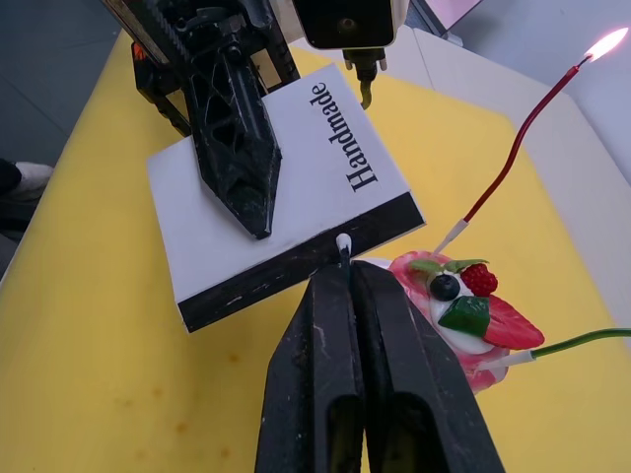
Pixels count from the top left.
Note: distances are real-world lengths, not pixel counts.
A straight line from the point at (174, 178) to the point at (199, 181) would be 0.010 meters long.
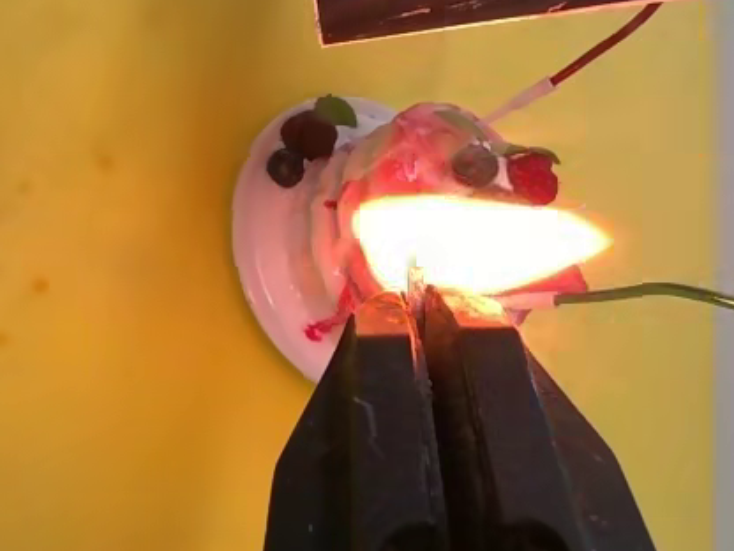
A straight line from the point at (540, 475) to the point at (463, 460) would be 0.008 meters long.
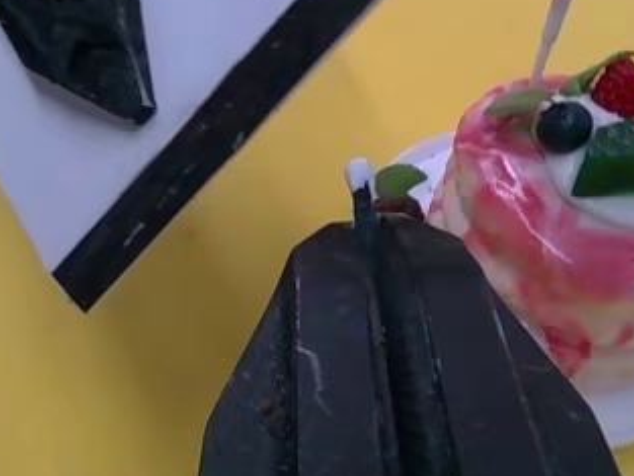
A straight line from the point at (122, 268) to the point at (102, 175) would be 0.017 meters long.
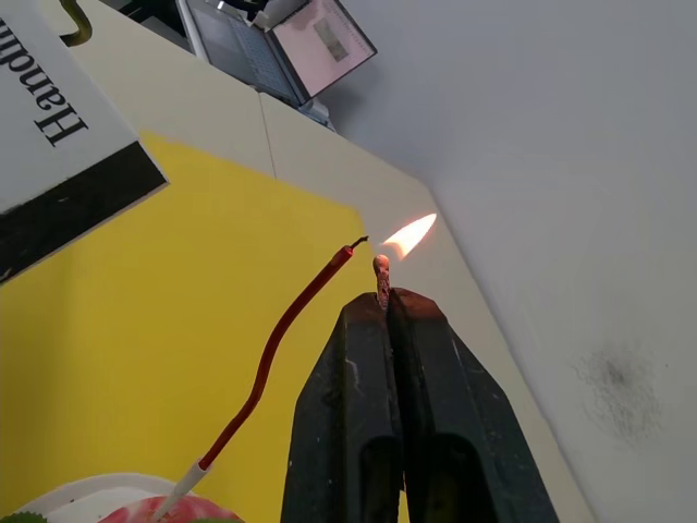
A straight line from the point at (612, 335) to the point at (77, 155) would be 0.624 meters long.
